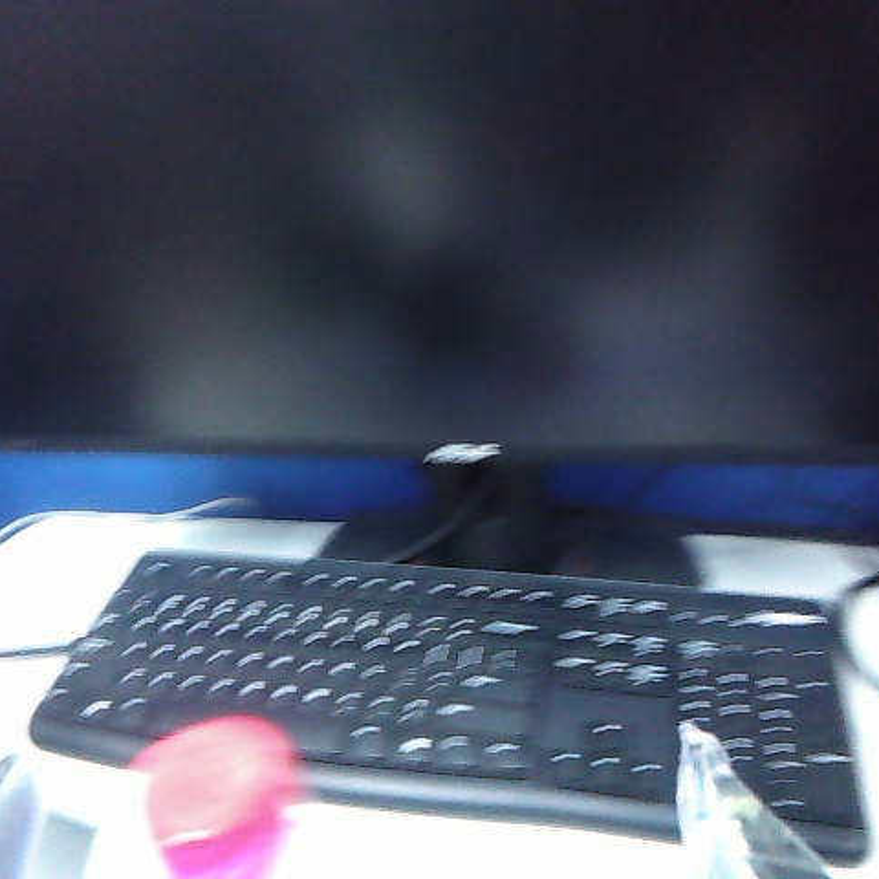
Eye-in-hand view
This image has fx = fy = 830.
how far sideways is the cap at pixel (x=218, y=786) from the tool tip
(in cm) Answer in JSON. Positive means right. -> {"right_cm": -4}
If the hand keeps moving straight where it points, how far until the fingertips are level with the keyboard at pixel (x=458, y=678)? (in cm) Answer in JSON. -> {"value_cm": 26}
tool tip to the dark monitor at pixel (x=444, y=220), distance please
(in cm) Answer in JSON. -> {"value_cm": 32}
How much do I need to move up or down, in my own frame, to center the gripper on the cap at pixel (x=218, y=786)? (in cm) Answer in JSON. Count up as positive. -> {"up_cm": -7}
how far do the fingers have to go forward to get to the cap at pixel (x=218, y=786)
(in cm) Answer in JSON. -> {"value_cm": 5}
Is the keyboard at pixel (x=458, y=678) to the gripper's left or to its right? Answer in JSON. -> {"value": "right"}
